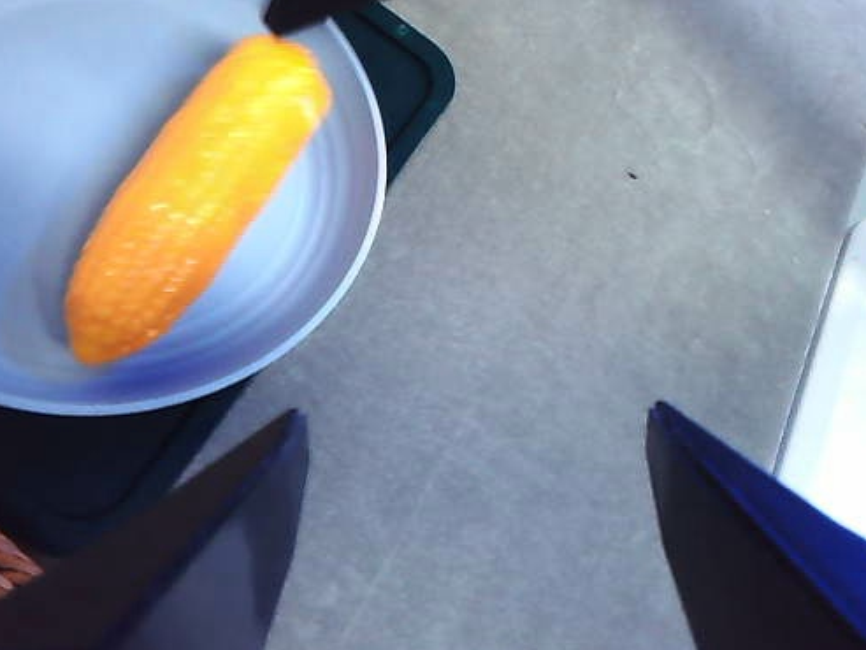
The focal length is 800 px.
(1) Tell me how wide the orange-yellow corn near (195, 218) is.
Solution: 1.9 inches
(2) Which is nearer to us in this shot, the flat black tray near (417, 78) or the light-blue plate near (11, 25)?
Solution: the light-blue plate
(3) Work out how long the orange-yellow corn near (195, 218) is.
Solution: 5.7 inches
